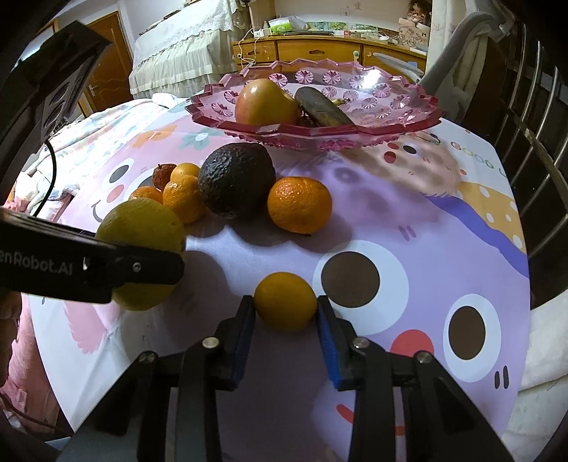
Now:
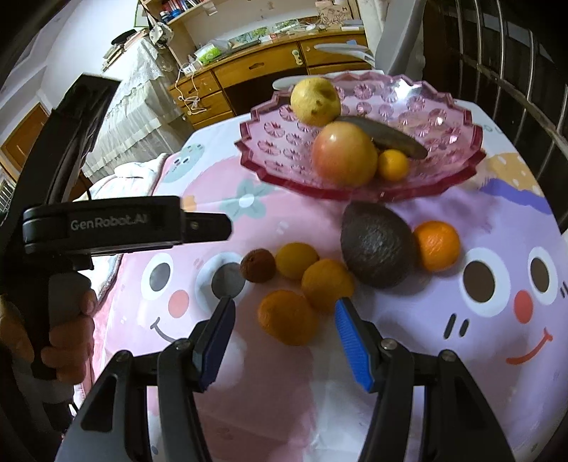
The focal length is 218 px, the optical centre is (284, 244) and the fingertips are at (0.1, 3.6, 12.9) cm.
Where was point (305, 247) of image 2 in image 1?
[193, 167]
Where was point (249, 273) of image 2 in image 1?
[154, 177]
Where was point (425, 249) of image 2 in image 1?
[272, 194]
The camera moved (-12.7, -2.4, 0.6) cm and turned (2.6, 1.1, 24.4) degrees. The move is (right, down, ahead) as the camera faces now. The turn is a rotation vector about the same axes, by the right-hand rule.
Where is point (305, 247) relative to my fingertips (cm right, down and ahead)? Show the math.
In image 1: (193, 167)
Lens distortion: too large to triangulate
Depth ≈ 17.9 cm
Right of the camera = (x - centre x) · depth / focal length = (305 - 284) · 17.9 / 218 = 1.7 cm
Down from the camera = (y - centre y) · depth / focal length = (247 - 244) · 17.9 / 218 = 0.2 cm
Offset = (right, down, depth) - fingertips = (1.7, 0.2, 17.9) - (0.1, 3.6, 12.9) = (1.6, -3.4, 5.0) cm
Would closing now pinch that exact spot? no
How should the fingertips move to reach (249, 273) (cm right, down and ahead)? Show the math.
In image 1: (154, 177)
Lens distortion: too large to triangulate
Depth ≈ 18.7 cm
Right of the camera = (x - centre x) · depth / focal length = (249 - 284) · 18.7 / 218 = -3.0 cm
Down from the camera = (y - centre y) · depth / focal length = (273 - 244) · 18.7 / 218 = 2.5 cm
Offset = (right, down, depth) - fingertips = (-3.0, 2.5, 18.7) - (0.1, 3.6, 12.9) = (-3.1, -1.1, 5.8) cm
Would closing now pinch that exact spot? no
